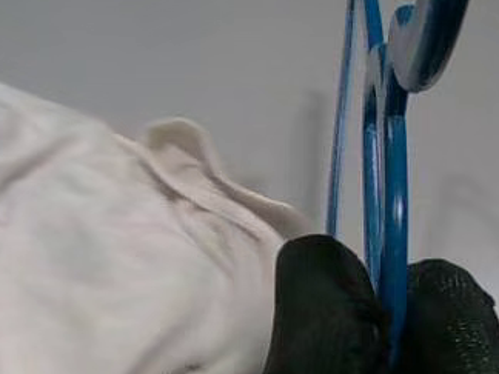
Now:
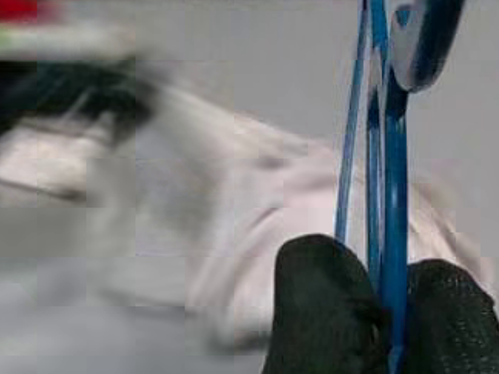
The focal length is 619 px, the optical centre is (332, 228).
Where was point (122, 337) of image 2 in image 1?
out of view
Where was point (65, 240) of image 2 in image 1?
out of view
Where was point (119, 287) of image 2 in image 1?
out of view
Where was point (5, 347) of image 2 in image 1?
out of view
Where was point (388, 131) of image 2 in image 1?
on the gripper
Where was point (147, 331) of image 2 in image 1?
out of view
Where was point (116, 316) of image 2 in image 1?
out of view
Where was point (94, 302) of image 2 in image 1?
out of view
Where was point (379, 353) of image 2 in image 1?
on the gripper
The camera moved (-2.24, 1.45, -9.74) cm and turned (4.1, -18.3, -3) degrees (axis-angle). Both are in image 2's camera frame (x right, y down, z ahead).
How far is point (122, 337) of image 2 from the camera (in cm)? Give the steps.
Same point in image 1: out of view, so can't triangulate
Estimated depth: about 28.3 cm
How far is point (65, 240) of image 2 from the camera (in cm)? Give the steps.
Same point in image 1: out of view, so can't triangulate
Estimated depth: about 34.6 cm
